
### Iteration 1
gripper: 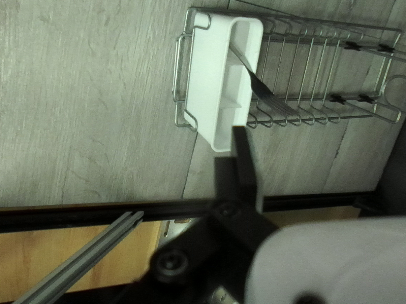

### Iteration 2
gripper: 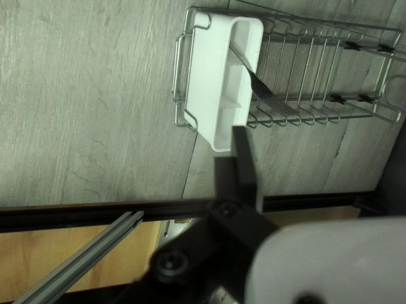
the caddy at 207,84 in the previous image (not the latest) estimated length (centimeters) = 15.1
